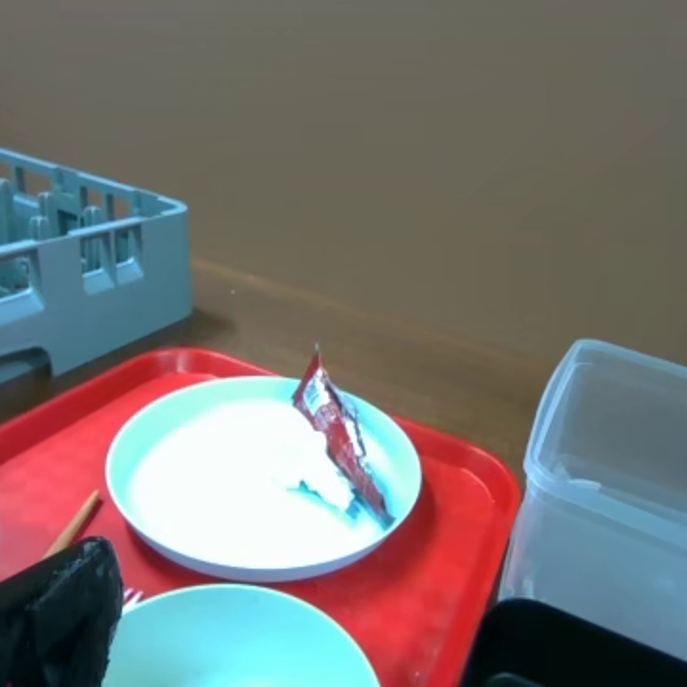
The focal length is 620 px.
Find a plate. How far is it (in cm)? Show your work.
Location: (262, 478)
Edge pixels: (107, 478), (420, 478)
Apparent size = 420 - 107 = 313 px
Real size ~ 17.9 cm
Depth = focal length * real size / apparent size = 620 * 17.9 / 313 = 35.5 cm
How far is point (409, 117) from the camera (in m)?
0.58
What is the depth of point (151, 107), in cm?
66.9
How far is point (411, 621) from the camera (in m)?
0.31
